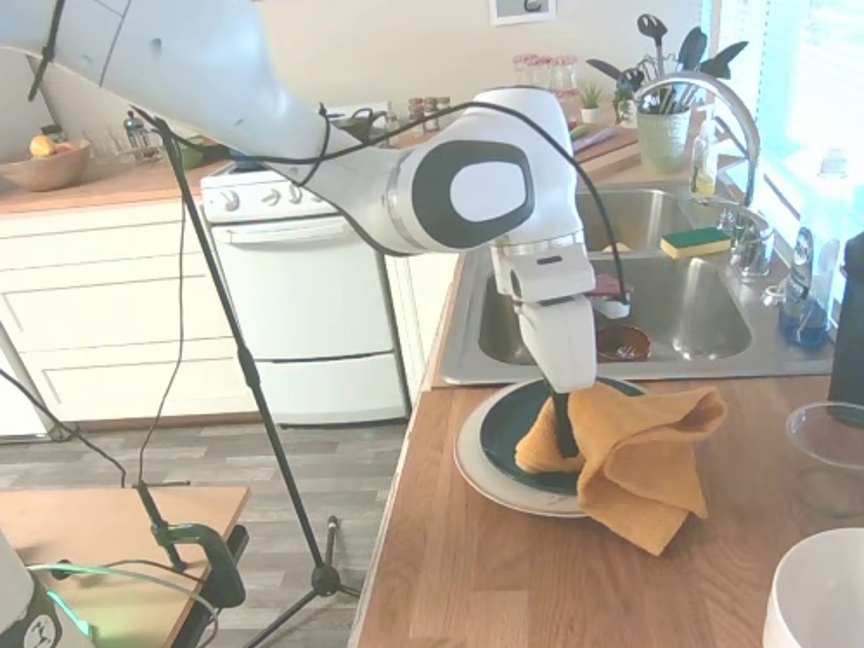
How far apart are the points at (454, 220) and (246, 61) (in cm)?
18.2
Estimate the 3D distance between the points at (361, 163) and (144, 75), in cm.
22.0
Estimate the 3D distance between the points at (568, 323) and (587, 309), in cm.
2.0
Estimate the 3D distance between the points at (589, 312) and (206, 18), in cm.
34.4
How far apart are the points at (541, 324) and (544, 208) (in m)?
0.105
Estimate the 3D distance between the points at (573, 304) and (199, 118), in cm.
31.3
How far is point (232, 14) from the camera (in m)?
0.432
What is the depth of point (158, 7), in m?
0.404
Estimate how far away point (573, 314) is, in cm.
56.6
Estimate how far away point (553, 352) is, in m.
0.567
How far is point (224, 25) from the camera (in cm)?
42.7
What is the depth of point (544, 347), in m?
0.569
